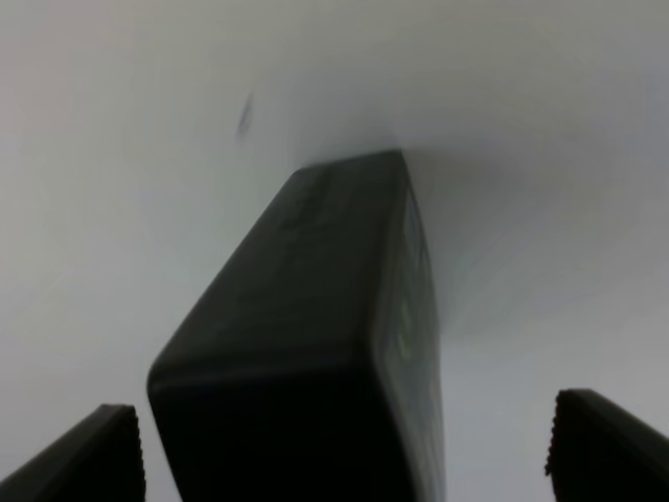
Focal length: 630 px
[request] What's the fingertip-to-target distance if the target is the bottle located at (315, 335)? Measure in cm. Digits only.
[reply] 4.2
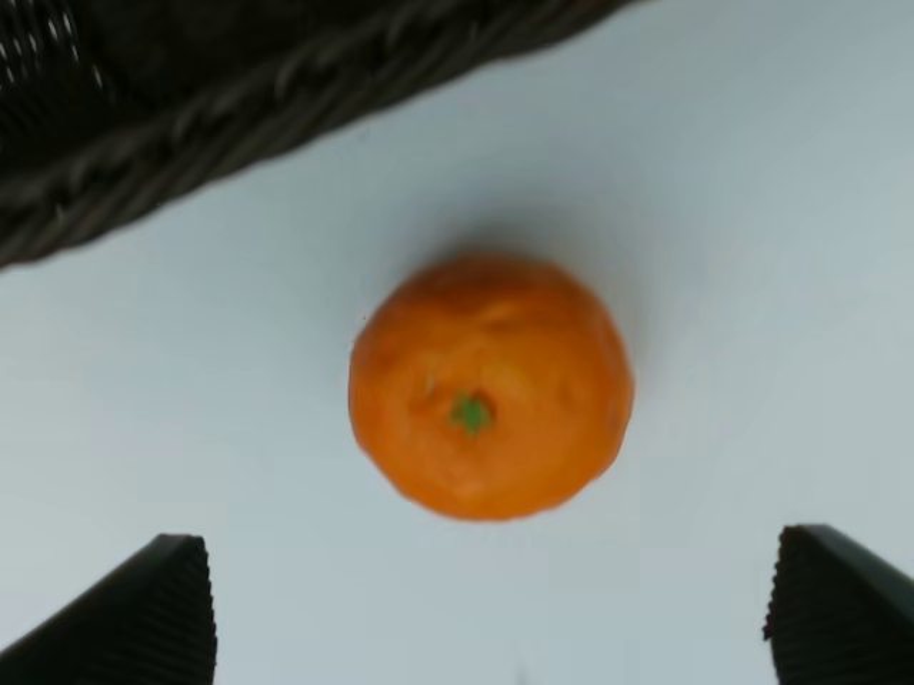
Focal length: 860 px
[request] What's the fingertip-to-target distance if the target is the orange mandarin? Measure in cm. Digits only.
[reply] 8.2
